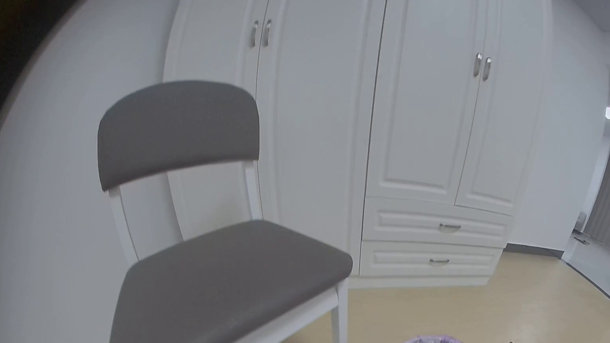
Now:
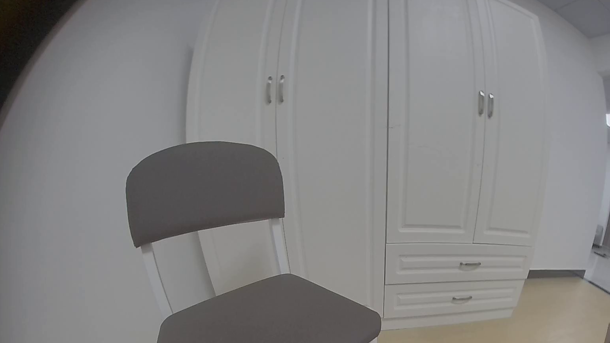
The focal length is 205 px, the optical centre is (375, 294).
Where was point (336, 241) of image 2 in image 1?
[313, 192]
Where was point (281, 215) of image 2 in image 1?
[256, 157]
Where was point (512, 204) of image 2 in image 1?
[498, 171]
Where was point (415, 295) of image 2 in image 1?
[392, 253]
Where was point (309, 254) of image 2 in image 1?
[284, 204]
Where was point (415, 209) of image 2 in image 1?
[398, 163]
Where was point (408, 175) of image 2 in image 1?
[393, 128]
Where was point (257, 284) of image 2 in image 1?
[226, 229]
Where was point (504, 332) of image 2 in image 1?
[478, 299]
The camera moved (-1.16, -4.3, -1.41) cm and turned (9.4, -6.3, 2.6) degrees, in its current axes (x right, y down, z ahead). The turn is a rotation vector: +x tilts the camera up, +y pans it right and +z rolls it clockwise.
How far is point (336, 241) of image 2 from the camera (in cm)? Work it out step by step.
In image 1: (313, 192)
Lens distortion: too large to triangulate
Depth by eye: about 79.0 cm
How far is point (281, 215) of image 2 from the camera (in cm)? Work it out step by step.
In image 1: (256, 157)
Lens distortion: too large to triangulate
Depth by eye: about 51.7 cm
